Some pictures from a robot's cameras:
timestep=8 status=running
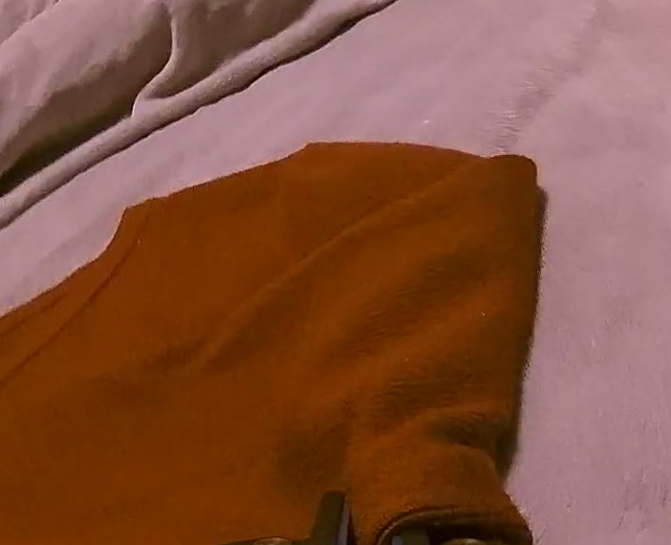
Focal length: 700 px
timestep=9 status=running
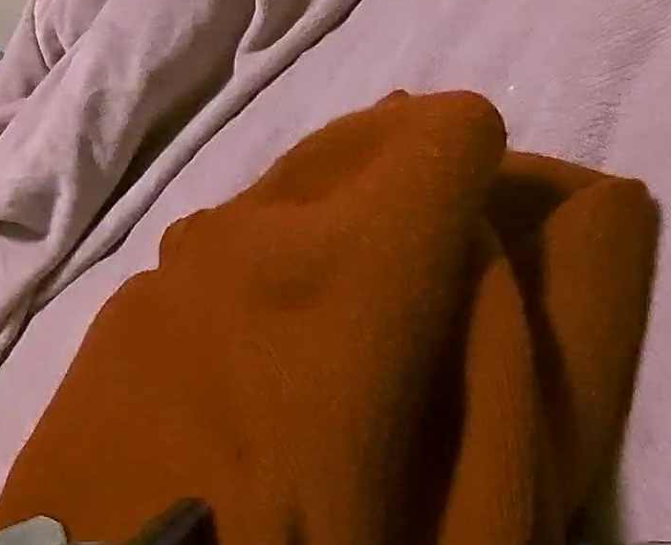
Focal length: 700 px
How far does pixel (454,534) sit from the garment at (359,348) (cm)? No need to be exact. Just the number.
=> 3
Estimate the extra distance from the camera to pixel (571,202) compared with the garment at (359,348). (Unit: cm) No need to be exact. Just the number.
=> 3
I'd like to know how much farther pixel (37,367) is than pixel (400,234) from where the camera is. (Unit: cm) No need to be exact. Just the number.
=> 42
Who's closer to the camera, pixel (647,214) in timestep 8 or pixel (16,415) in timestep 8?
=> pixel (647,214) in timestep 8
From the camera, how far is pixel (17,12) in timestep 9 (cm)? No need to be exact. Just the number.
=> 230
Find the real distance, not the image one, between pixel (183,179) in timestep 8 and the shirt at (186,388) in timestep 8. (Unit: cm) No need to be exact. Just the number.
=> 19
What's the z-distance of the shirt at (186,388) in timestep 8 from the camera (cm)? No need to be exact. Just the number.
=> 23
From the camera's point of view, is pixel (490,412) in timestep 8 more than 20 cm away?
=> No
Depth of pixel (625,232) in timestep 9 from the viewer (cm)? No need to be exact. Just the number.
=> 15
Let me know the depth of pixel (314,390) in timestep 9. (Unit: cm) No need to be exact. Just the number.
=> 12
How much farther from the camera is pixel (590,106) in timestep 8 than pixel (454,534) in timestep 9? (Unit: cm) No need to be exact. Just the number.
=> 16
